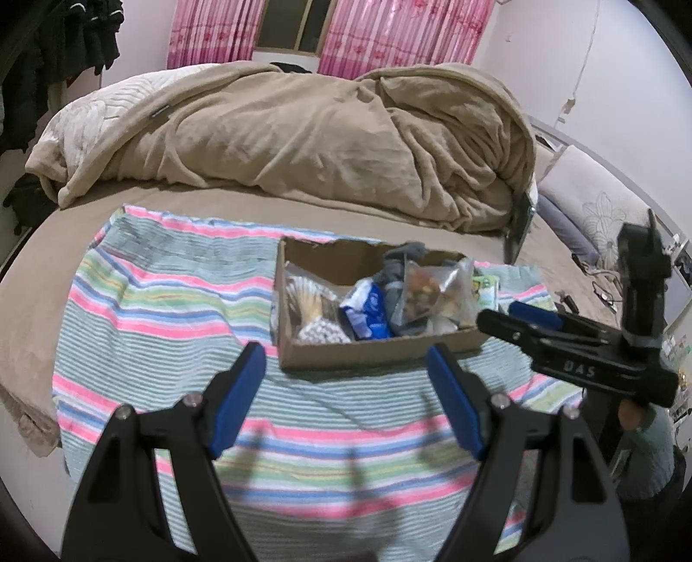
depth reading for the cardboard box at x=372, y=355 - 232 millimetres
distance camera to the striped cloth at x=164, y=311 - 242 millimetres
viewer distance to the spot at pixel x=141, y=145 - 342 millimetres
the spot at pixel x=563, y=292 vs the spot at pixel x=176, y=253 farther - the spot at pixel x=563, y=292
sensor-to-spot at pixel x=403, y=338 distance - 219 millimetres
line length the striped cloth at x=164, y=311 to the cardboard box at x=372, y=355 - 224 millimetres
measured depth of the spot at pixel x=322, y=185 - 486 millimetres
